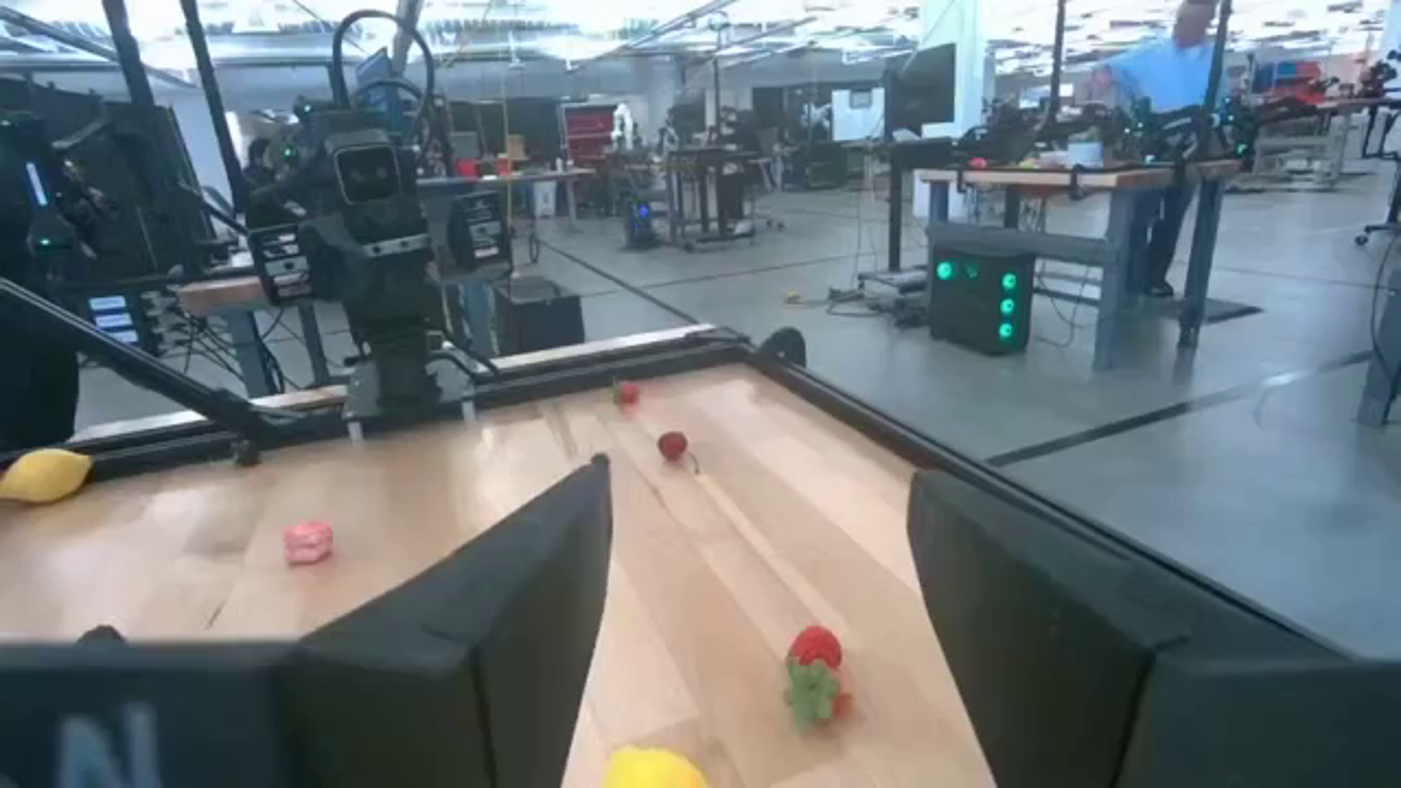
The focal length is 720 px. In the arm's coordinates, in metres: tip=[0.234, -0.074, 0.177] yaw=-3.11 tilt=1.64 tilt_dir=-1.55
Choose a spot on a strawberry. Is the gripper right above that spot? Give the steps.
Strawberry: at (815, 670)
Where the gripper would land: below the picture
Gap right in the picture ≈ 0.027 m
Gap up in the picture ≈ 0.174 m
Picture right, in the arm's axes = (cos(yaw), sin(yaw)) = (cos(-3.11), sin(-3.11)) = (-1.000, -0.032)
Picture up, in the arm's axes = (-sin(yaw), cos(yaw)) = (0.032, -1.000)
Move = gap right * picture right + gap up * picture up = 0.027 * (-1.000, -0.032) + 0.174 * (0.032, -1.000) = (-0.021, -0.175) m
Goal = tip + move = (0.234, -0.074) + (-0.021, -0.175) = (0.213, -0.249) m
Distance to move = sqrt((-0.021)^2 + (-0.175)^2) = 0.176 m
Lined up (within 0.02 m)? 0.176 >= 0.02, so no
